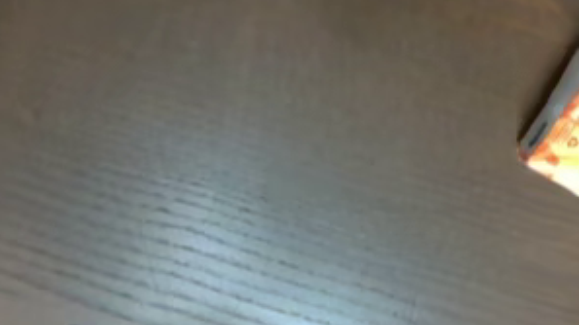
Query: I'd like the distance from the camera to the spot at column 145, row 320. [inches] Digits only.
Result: 11.6
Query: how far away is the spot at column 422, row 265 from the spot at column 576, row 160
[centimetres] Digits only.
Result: 8.3
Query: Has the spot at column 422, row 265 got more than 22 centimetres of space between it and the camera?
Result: Yes
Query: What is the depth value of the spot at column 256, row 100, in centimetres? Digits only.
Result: 27.1
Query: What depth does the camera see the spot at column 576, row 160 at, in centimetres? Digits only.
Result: 23.6
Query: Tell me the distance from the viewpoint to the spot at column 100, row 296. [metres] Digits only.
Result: 0.294
